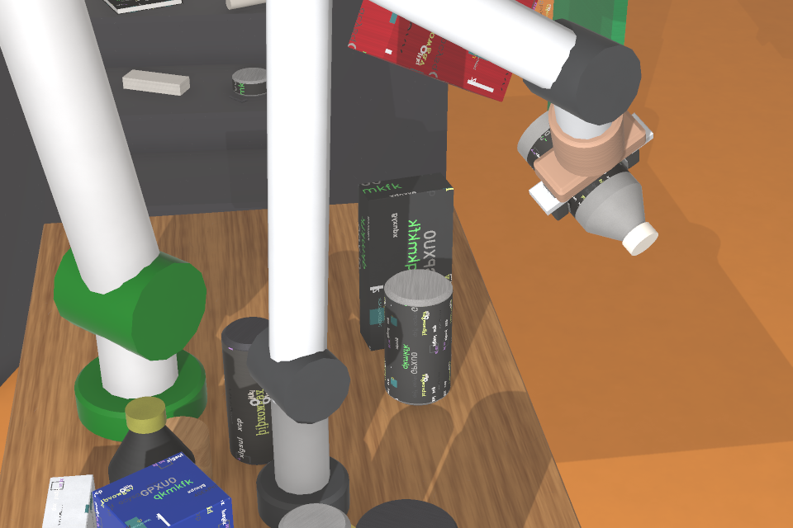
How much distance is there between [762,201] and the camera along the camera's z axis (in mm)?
3360

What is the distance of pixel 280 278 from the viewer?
3.443ft

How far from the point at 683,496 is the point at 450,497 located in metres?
1.28

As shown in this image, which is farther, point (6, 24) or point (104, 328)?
point (104, 328)

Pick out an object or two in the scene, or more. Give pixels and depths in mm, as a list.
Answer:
- box (400, 239): 1349 mm

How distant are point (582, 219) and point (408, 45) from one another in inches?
13.75

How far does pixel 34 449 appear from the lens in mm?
1261

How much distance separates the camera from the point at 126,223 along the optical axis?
1.17 meters

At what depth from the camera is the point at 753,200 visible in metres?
3.37

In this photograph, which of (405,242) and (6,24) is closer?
(6,24)

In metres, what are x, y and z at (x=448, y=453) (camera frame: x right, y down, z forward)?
(0.049, 0.178, 1.256)

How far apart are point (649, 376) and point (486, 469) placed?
1.52 m

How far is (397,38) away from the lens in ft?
4.67

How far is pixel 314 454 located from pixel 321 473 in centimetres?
2.5

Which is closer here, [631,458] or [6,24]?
[6,24]

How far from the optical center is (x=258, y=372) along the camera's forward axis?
1.11 metres

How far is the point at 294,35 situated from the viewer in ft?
3.12

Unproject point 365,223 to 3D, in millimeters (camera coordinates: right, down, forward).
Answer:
(-31, -41, 1341)
